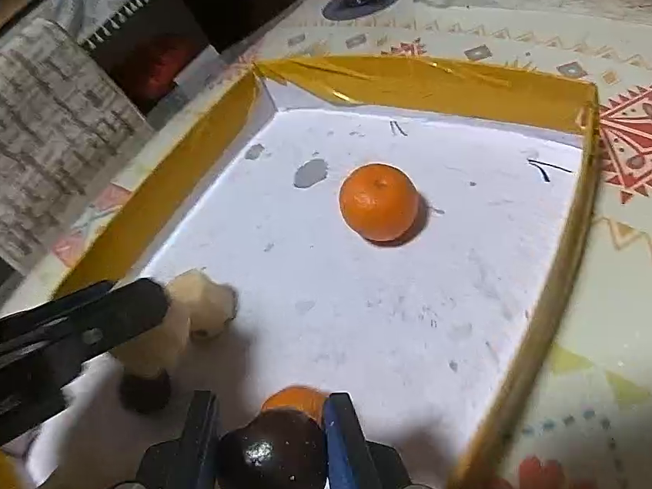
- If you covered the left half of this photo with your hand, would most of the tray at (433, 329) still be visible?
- yes
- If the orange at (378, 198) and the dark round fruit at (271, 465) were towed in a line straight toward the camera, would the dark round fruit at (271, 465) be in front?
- yes
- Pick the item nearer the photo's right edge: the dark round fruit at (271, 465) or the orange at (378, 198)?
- the orange
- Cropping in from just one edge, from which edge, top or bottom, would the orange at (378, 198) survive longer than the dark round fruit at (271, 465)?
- bottom
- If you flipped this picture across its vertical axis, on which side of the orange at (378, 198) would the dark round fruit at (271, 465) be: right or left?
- right
